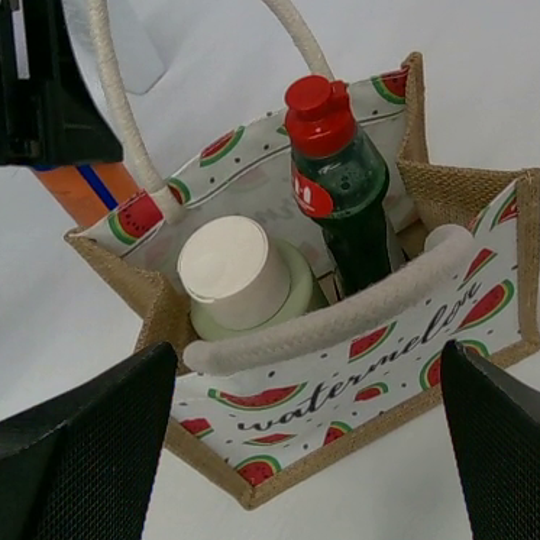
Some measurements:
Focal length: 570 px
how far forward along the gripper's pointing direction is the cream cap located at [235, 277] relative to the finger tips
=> 9.0cm
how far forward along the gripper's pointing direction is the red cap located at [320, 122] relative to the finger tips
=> 12.8cm
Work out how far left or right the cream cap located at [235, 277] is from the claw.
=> 3.5cm left
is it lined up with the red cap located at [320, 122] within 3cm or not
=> yes
